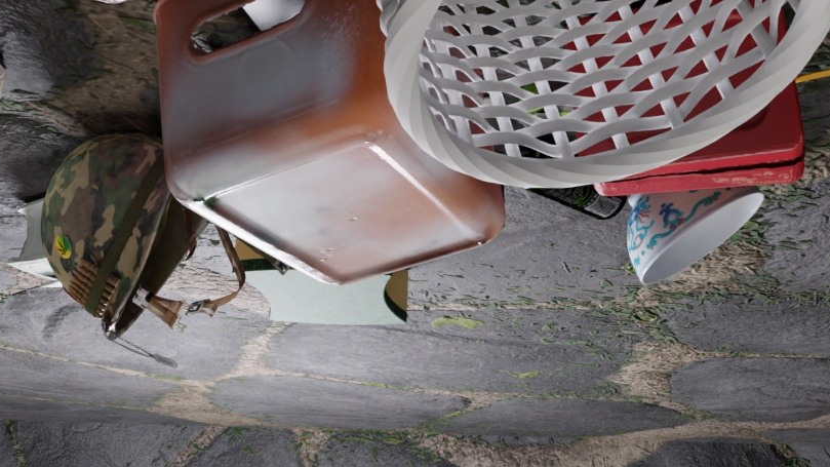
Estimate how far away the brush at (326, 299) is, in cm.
123.2
